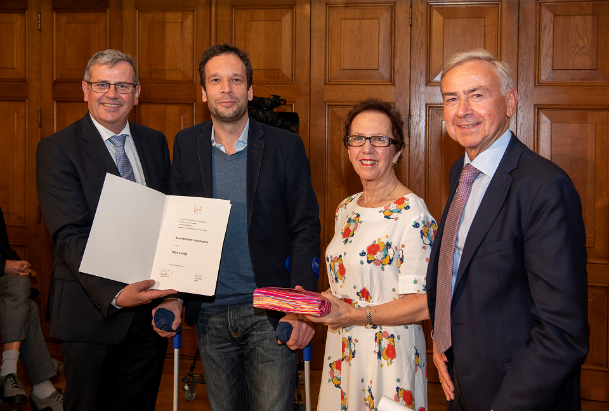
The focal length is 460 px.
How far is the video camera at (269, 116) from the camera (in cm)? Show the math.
Edge pixels: (247, 103), (298, 118)
Real size ≈ 33.4 cm
Apparent size = √((298 − 247)² + (118 − 103)²) = 53 px
Distance = focal length × real size / apparent size = 460 × 33.4 / 53 = 289.9 cm
